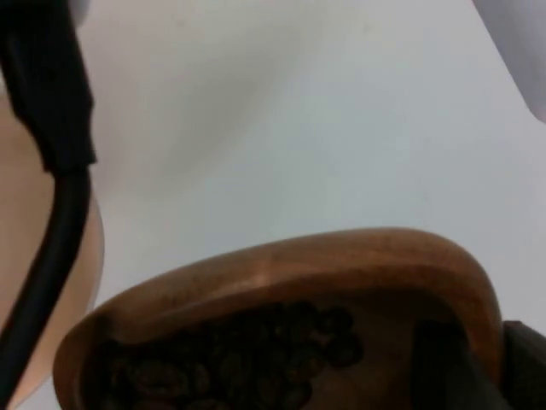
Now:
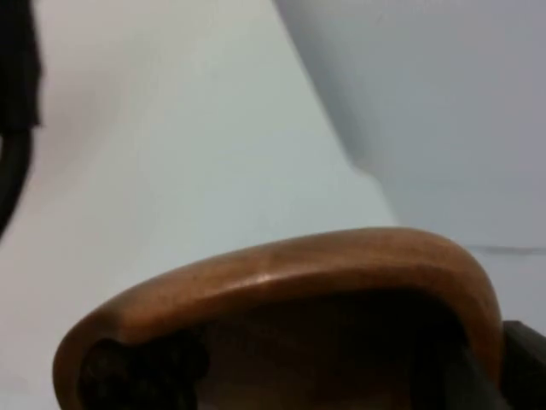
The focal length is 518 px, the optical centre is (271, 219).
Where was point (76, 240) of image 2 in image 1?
[220, 217]
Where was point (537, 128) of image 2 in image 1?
out of view
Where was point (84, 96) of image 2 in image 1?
[223, 75]
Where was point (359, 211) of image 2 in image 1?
[530, 174]
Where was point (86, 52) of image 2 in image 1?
[224, 31]
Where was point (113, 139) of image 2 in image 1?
[251, 117]
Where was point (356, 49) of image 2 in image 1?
out of view
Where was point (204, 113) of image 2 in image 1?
[344, 79]
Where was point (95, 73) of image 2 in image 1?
[233, 52]
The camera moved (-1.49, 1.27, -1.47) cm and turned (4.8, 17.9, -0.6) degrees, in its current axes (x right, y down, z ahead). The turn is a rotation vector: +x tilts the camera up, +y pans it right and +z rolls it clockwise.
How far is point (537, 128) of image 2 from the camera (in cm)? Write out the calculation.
Match in image 1: out of view, so can't triangulate
Estimated depth ≈ 45.2 cm
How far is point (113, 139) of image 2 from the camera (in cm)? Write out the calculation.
Match in image 1: (251, 117)
Lens distortion: small
Corrected for the turn = (251, 117) rotated by (-4.8, -17.9, 0.6) degrees = (84, 156)
Shift in x = 84 − 113 = -29 px
Pixels from centre = 84 − 271 = -187 px
Depth = (focal length × move right − pixels from centre × move ahead) ÷ shift = (518 × (-1.49) − (-187) × (-1.47)) ÷ (-29) = (-771.82 − 274.89) ÷ (-29) = -1046.71 ÷ (-29) = 36.1 cm
